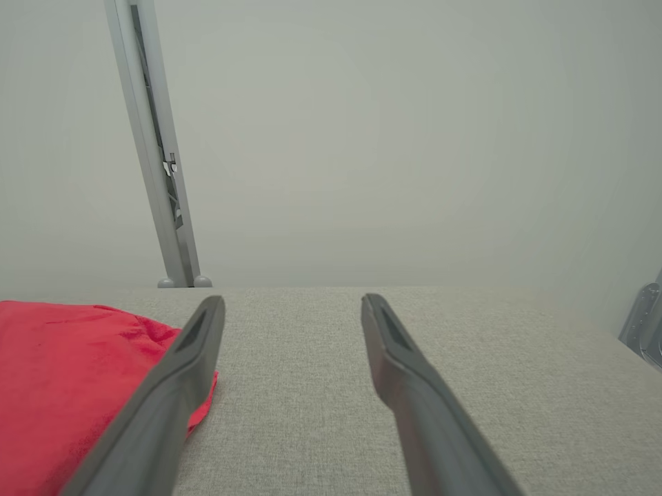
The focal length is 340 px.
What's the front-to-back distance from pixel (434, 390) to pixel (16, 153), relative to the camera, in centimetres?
51.9cm

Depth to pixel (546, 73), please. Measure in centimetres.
60.5cm

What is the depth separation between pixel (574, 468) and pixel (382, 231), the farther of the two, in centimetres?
48.0cm

